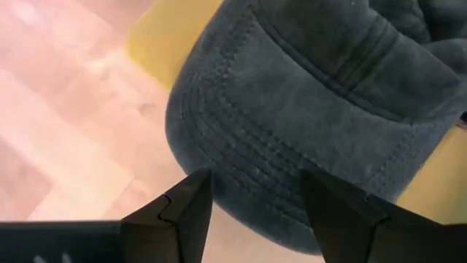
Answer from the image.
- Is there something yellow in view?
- Yes, there is.
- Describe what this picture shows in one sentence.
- A dark grey piece of fabric with stitched seams lies partly over something yellow on a pale pinkish surface, with black gripper fingers at the bottom edge.
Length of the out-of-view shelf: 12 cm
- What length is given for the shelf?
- 12 cm
- How far is the point @ [314, 95] beyond where the jaws currently end, along the gripper axis?
- Close to 4.1 centimetres.
- What's the lateral misalignment of the point @ [314, 95] relative to the jaws?
- Maybe 3.5 centimetres to the right.
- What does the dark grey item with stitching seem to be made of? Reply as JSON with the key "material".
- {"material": "fabric"}
- how much up/down does the arm need to go, in the gripper frame, to face the point @ [314, 95] straight on
- It's 2.8 centimetres up.
